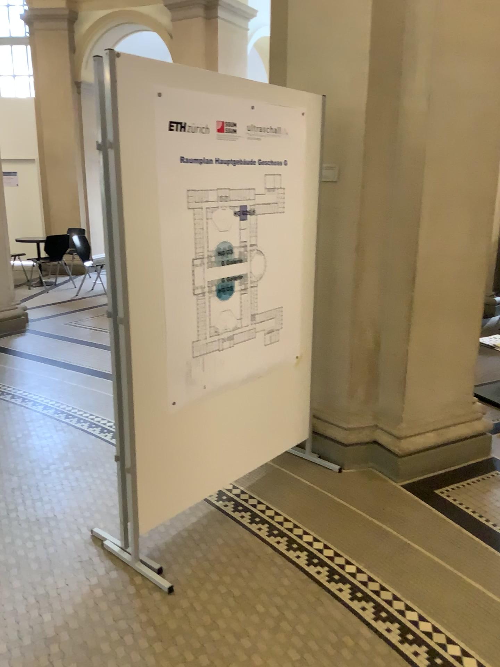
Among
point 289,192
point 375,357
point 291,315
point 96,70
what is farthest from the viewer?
point 375,357

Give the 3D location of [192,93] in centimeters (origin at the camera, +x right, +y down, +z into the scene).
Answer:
(-22, -88, 206)

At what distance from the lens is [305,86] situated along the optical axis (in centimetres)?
292

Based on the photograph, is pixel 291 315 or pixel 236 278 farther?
pixel 291 315

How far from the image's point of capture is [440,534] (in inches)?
98.6

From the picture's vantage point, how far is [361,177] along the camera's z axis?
2809 mm

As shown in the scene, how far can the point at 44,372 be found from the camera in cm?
462

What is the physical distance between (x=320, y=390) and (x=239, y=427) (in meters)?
0.66

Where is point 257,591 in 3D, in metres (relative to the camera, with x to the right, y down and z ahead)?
(0.03, 1.00, 2.14)

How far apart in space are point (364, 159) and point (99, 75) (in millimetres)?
1421

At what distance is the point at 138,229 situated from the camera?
1.97 meters

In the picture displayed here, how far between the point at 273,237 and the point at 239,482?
1.28m

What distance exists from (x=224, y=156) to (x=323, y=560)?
1715 mm

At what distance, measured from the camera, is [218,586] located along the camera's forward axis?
7.09 feet

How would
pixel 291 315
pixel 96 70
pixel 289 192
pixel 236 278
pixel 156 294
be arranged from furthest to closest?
pixel 291 315
pixel 289 192
pixel 236 278
pixel 156 294
pixel 96 70

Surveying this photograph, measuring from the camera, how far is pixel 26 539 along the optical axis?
2.45 metres

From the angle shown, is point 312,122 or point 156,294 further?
point 312,122

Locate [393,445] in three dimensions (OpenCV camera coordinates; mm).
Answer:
(779, 624, 3029)

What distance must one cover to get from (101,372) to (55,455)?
56.0 inches

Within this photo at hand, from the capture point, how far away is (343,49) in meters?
2.71

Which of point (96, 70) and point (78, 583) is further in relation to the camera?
point (78, 583)

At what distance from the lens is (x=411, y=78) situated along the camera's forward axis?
261 cm

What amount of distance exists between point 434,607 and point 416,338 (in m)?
1.30
